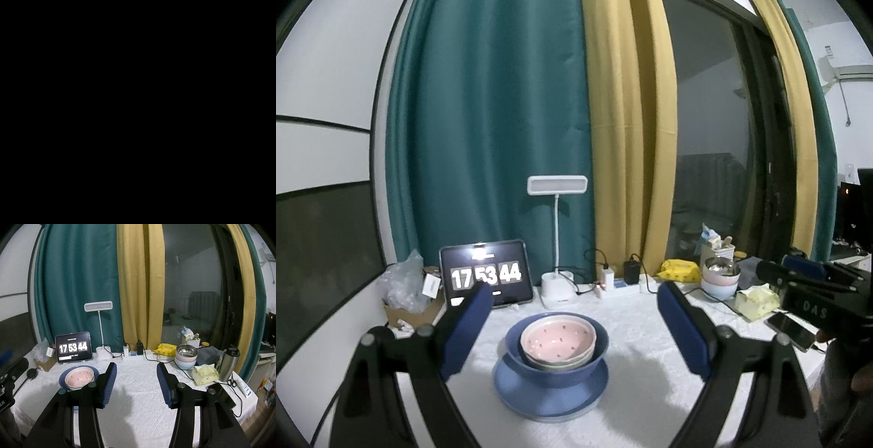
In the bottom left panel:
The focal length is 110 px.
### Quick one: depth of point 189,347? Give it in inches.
20.2

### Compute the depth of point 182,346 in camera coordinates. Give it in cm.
53.0

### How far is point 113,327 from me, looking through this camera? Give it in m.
0.682

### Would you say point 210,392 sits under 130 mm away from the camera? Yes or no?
Yes

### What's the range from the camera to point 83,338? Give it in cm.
61.4

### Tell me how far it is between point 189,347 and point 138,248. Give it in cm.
63.3

